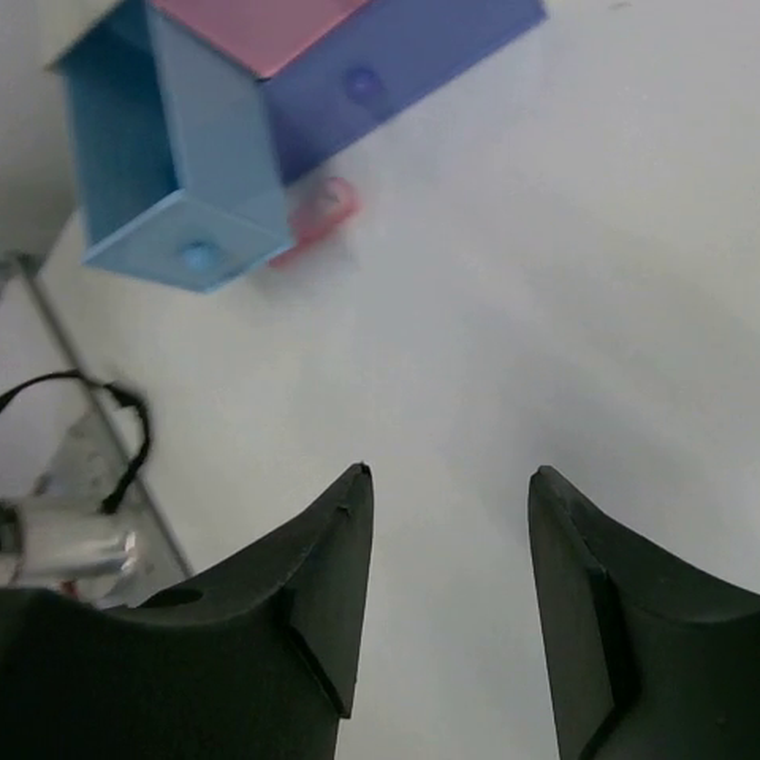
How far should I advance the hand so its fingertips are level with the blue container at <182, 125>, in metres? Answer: 0.196 metres.
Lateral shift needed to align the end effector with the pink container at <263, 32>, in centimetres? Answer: Left by 9.9 centimetres.
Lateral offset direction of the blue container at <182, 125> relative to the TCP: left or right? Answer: Left.
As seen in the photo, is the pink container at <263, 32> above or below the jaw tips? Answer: Above.
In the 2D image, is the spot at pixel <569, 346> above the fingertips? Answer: Yes.
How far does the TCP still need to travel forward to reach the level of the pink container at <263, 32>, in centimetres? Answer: 27.3 centimetres.
